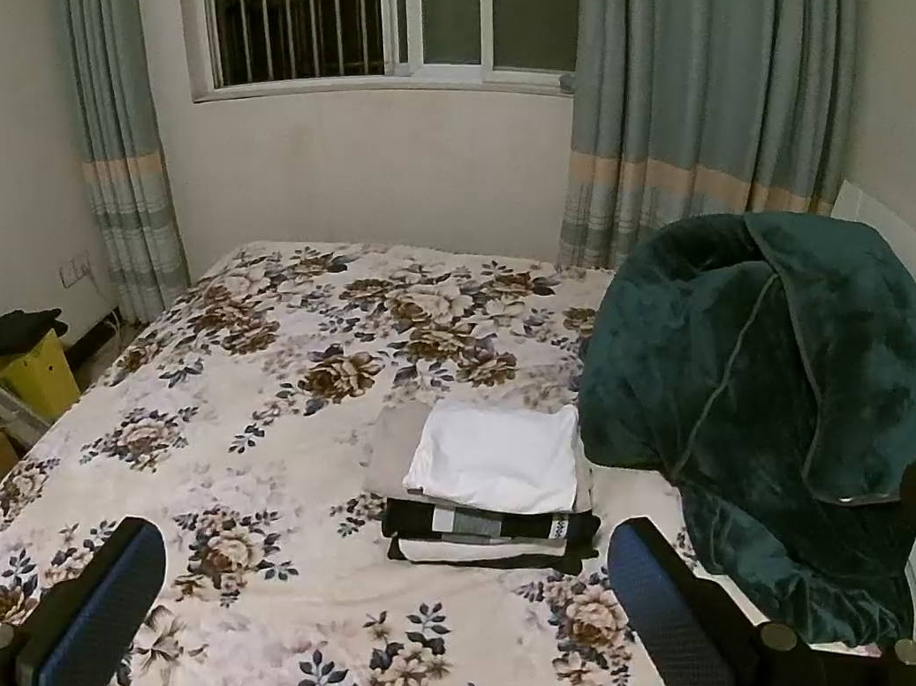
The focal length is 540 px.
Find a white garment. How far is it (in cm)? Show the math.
Pixel: (475, 456)
Edges: (414, 453), (576, 461)
Apparent size = sqrt((576 - 414)^2 + (461 - 453)^2) = 162 px
Physical size ≈ 21.7 cm
Distance from the camera = focal length * physical size / apparent size = 540 * 21.7 / 162 = 72.3 cm
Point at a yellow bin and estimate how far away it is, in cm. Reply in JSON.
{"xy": [38, 377], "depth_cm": 150.5}
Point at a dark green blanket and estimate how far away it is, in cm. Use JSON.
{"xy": [765, 357], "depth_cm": 75.5}
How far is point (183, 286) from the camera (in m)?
2.08
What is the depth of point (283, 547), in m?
0.77
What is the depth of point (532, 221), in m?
1.56
